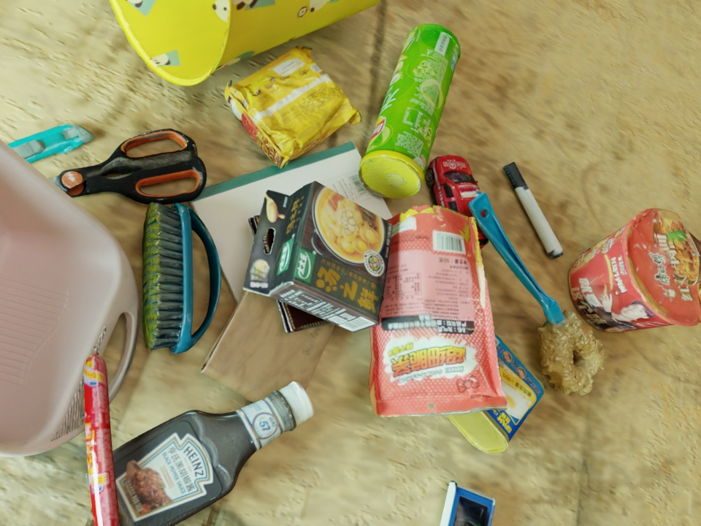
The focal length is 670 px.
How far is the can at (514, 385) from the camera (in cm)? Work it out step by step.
Opposite edges: (520, 361), (467, 440)
Physical size across the line of sight ≈ 9.9 cm
Size in the image = √((520 − 467)² + (440 − 361)²) = 95 px
Depth = focal length × physical size / size in the image = 670 × 9.9 / 95 = 69.8 cm
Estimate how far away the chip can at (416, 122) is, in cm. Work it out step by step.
Opposite edges: (441, 25), (384, 197)
Physical size across the line of sight ≈ 20.7 cm
Size in the image = √((441 − 384)² + (197 − 25)²) = 181 px
Depth = focal length × physical size / size in the image = 670 × 20.7 / 181 = 76.6 cm
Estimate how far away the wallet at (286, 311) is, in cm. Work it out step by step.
Opposite edges: (247, 219), (315, 326)
Physical size across the line of sight ≈ 12.7 cm
Size in the image = √((315 − 247)² + (326 − 219)²) = 127 px
Depth = focal length × physical size / size in the image = 670 × 12.7 / 127 = 67.0 cm
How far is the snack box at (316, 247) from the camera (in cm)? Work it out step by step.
Opposite edges: (256, 228), (385, 277)
Physical size across the line of sight ≈ 13.3 cm
Size in the image = √((385 − 256)² + (277 − 228)²) = 138 px
Depth = focal length × physical size / size in the image = 670 × 13.3 / 138 = 64.6 cm
